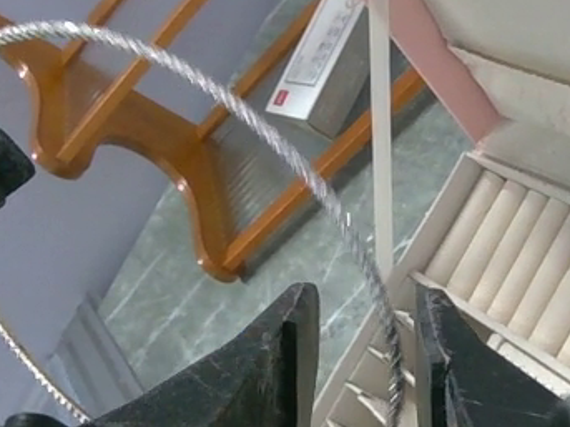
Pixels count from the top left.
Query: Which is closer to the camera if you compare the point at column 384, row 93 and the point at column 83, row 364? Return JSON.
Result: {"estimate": "point at column 384, row 93"}
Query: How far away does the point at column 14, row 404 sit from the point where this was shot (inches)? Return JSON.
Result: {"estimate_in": 31.2}
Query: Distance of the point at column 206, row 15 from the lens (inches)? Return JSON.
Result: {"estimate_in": 28.0}
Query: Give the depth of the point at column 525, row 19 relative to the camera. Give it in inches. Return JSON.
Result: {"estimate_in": 9.5}
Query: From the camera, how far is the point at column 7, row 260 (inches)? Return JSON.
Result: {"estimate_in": 29.0}
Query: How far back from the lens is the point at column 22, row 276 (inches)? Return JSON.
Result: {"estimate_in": 29.5}
